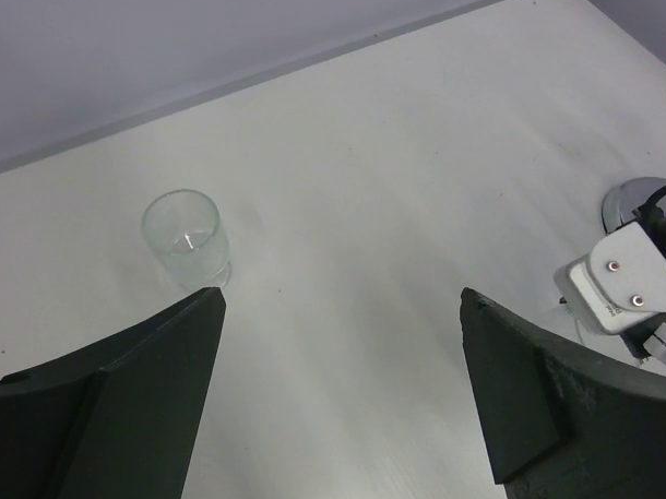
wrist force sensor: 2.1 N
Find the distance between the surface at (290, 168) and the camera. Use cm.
54.6 cm.
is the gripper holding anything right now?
no, its fingers are open and there's nothing between them.
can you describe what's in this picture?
a clear glass stands on a plain white table, with two dark gripper fingers at the bottom and part of a white and black device with a round metal base at the right.
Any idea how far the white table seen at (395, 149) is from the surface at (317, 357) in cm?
29.4 cm.
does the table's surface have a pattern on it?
no, it's plain white with just a few tiny dark specks.
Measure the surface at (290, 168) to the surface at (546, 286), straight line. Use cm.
34.0 cm.
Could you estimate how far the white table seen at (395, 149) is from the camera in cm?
56.9 cm.
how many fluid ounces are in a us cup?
8 fluid ounces
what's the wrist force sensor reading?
2.1 N
